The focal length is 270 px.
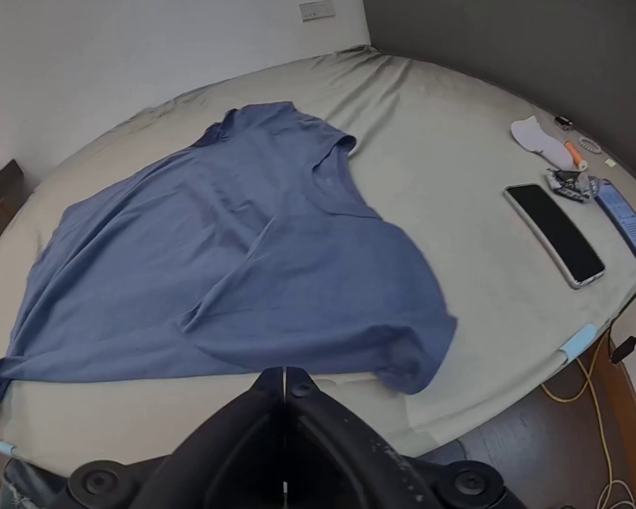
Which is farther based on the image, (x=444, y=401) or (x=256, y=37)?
(x=256, y=37)

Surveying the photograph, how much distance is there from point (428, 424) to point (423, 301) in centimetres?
9.5

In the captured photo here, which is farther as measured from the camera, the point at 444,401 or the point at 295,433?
the point at 444,401

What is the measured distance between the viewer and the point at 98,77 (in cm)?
84.1

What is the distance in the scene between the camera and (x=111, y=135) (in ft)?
3.153

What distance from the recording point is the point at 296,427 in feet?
0.245

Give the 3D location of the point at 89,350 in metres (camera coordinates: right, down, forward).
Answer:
(-0.261, 0.113, 0.219)

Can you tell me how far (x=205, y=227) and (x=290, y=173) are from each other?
0.139m

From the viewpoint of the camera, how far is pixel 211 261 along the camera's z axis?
275 millimetres

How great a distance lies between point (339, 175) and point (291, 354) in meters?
0.236

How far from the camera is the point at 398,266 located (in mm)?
229

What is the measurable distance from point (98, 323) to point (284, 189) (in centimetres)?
29.2

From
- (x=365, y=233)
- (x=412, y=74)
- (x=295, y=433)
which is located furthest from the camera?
(x=412, y=74)

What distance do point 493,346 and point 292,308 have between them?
17.1 centimetres

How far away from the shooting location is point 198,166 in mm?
454

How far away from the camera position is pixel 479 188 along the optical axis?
0.994 ft

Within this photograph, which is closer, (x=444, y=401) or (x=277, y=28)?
(x=444, y=401)

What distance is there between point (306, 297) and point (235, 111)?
50.8 centimetres

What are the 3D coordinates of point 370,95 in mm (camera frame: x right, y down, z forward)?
(134, -381, 569)

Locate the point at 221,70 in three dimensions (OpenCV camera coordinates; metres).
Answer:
(-0.461, -0.927, 1.079)

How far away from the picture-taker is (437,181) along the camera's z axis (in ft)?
1.052

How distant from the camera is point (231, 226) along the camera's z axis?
0.296 metres

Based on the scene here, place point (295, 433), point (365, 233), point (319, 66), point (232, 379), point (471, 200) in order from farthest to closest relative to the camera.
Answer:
1. point (319, 66)
2. point (471, 200)
3. point (365, 233)
4. point (232, 379)
5. point (295, 433)
